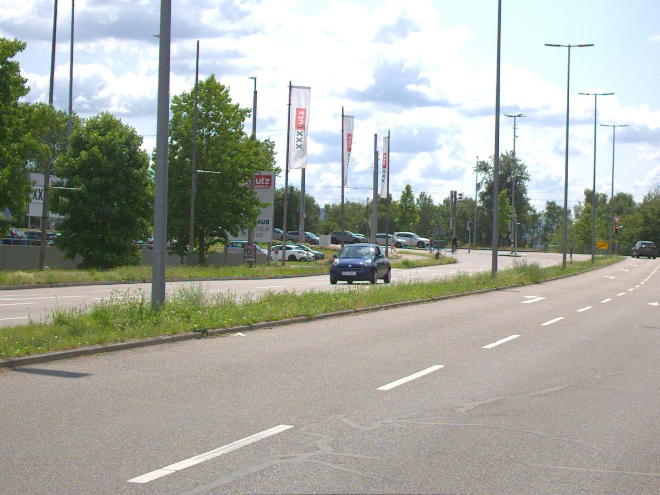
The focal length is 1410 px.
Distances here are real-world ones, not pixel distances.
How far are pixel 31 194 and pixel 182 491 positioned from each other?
41.3m

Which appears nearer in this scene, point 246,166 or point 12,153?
point 12,153

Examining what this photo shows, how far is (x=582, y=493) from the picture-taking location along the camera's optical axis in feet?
30.0

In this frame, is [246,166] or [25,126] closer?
[25,126]

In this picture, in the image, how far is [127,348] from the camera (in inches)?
652

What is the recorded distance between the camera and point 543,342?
21.4 metres

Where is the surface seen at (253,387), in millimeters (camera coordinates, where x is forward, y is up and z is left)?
(13835, -1358, 742)

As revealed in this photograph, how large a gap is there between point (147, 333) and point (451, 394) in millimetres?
4930

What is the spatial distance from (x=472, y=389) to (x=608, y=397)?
141 cm

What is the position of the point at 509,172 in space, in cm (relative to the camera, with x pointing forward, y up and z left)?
(4884, 257, -620)

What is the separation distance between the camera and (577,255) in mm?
75457

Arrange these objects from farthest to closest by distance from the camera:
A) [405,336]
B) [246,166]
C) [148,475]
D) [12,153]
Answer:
[246,166], [12,153], [405,336], [148,475]

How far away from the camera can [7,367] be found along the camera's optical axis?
13.9 metres

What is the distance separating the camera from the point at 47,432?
10.4 meters

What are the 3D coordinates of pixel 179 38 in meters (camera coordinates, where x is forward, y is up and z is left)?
(20.20, 2.97, 2.15)

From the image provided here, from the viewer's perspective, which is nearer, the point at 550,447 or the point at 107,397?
the point at 550,447

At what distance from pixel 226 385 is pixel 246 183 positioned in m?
60.6

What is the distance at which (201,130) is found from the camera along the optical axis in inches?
2877

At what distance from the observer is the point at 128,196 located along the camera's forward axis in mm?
62109

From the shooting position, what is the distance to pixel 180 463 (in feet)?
31.0

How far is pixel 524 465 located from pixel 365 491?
5.63 feet

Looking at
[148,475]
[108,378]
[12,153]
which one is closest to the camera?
[148,475]

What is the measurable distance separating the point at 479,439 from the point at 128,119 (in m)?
53.0
